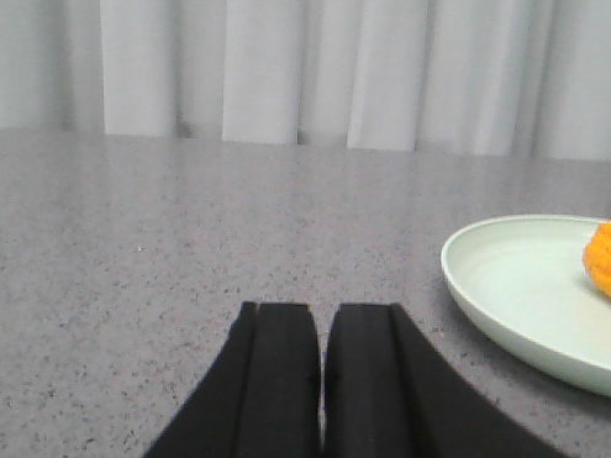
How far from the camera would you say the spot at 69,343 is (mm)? ~305 millimeters
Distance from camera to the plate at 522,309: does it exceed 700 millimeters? no
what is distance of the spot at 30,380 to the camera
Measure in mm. ~276 millimeters
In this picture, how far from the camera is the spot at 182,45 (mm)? ~695 millimeters
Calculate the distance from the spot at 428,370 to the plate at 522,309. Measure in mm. ~274 millimeters
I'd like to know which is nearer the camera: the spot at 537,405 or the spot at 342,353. the spot at 342,353
